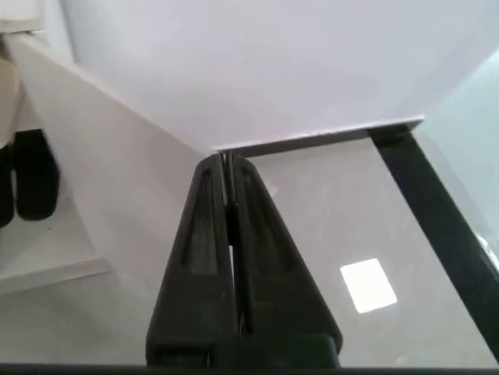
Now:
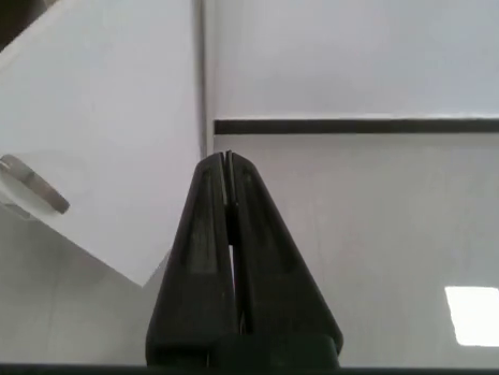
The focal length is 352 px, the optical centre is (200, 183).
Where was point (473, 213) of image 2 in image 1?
[347, 201]
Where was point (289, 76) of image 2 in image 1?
[173, 112]
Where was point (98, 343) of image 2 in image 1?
out of view
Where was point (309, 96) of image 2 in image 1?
[195, 125]
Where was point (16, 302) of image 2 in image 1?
out of view
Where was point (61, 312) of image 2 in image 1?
out of view
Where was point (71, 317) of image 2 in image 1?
out of view
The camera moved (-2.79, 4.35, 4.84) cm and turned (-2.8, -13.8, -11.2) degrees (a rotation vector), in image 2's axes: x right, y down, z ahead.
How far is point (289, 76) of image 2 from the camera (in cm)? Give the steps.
Same point in image 1: (173, 112)
Lens distortion: small
Corrected for the turn = (173, 112) rotated by (2.8, 13.8, 11.2) degrees = (275, 97)
Disparity in y = 97 - 76 = 21 px
Pixels from centre = 97 - 183 = -86 px
Depth = (focal length * move down - pixels from centre * move ahead) / disparity = (352 * 4.35 - (-86) * 4.84) / 21 = (1531.2 - (-416.24)) / 21 = 1947.44 / 21 = 92.7 cm
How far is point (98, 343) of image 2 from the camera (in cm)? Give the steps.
Same point in image 1: out of view, so can't triangulate
Depth: about 93.2 cm
